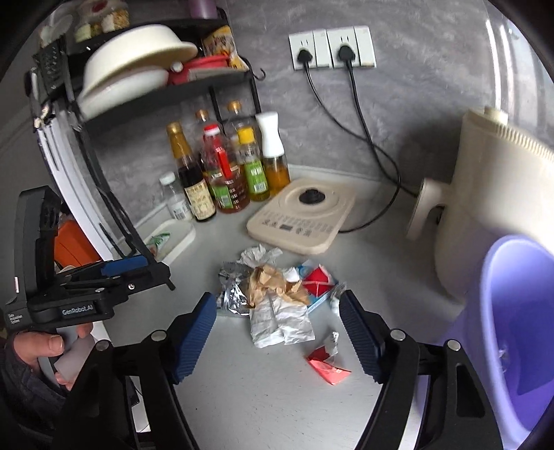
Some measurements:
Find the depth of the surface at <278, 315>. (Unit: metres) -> ~0.252 metres
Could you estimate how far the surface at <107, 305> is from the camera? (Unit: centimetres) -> ~9.7 centimetres
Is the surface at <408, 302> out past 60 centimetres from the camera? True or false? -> false
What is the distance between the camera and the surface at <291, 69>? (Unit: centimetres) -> ~36.0 centimetres
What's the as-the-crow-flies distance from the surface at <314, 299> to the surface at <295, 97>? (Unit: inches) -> ~16.6 inches
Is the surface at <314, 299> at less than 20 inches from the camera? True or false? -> true
